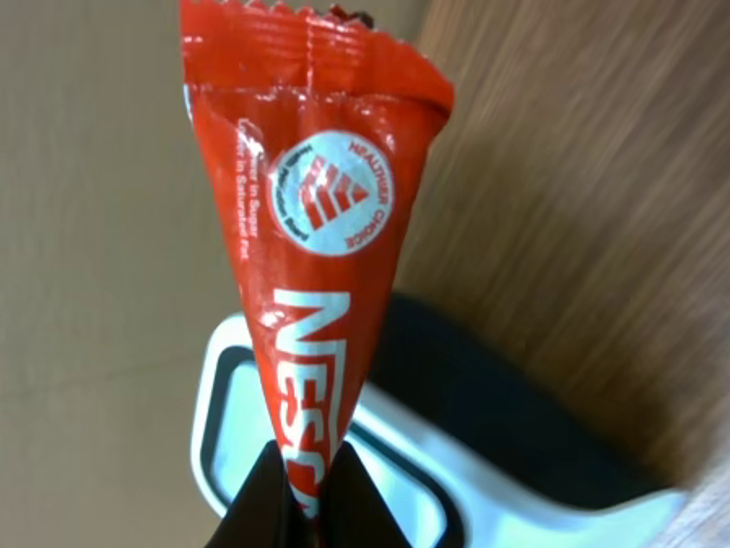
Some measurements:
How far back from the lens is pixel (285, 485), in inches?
approx. 2.9 inches
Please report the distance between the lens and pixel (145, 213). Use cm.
approx. 17.9 centimetres
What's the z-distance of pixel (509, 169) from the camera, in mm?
approx. 183 millimetres
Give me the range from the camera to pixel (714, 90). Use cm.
approx. 13.9 centimetres
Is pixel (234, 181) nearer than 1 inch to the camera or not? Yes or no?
no
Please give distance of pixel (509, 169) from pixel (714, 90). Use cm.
approx. 5.9 centimetres
